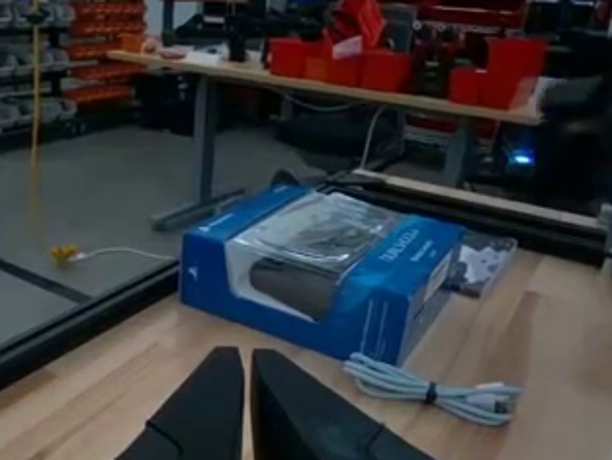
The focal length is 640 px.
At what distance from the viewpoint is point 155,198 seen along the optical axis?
3.026 m

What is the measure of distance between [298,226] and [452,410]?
0.202 metres

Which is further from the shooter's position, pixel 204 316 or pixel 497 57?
pixel 497 57

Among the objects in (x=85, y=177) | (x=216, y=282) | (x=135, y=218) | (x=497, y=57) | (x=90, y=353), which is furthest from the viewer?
(x=85, y=177)

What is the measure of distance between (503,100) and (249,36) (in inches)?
48.42

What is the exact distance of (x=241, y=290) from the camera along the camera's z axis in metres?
0.510

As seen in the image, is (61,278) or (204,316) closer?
(204,316)

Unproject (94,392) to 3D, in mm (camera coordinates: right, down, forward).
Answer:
(-141, 108, 402)

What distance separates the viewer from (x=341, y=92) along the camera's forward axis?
2.107 meters

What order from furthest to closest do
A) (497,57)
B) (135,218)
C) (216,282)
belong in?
(135,218)
(497,57)
(216,282)

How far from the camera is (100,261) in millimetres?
2284

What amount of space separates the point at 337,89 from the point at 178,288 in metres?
1.664

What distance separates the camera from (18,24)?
3564 mm

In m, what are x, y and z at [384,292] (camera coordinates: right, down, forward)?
(0.053, 0.044, 0.458)

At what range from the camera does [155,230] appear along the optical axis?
262.8cm

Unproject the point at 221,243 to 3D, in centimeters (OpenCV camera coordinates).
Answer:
(-6.9, 1.1, 50.7)

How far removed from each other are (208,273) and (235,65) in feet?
6.519

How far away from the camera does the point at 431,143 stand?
2978mm

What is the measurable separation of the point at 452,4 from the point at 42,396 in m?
3.555

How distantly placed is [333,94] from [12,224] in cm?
141.3

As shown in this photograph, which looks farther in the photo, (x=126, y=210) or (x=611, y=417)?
(x=126, y=210)

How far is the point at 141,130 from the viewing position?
4374mm

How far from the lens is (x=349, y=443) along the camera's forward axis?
72 millimetres
